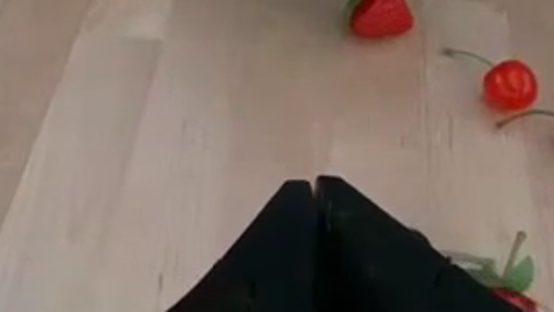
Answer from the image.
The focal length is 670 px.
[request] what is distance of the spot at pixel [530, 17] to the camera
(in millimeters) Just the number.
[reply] 384
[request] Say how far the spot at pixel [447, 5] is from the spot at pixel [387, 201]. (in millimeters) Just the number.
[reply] 138
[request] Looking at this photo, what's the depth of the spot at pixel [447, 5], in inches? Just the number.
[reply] 15.2
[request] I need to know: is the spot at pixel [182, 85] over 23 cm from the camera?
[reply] yes
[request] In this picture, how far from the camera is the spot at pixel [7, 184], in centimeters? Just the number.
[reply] 30.6
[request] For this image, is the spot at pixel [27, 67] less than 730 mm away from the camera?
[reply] yes
